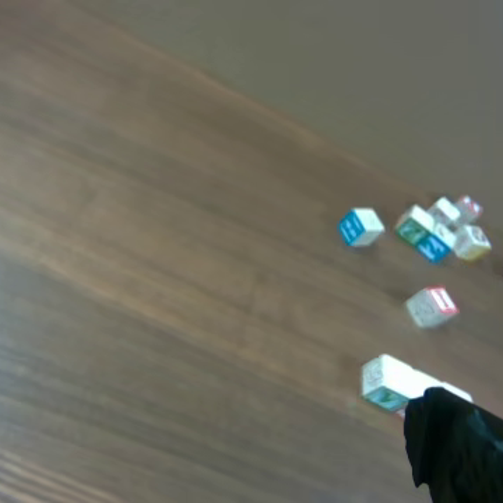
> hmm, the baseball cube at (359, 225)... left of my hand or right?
right
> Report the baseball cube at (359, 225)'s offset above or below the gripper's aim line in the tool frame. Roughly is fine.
down by 115 millimeters
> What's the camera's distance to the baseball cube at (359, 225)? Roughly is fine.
~486 millimeters
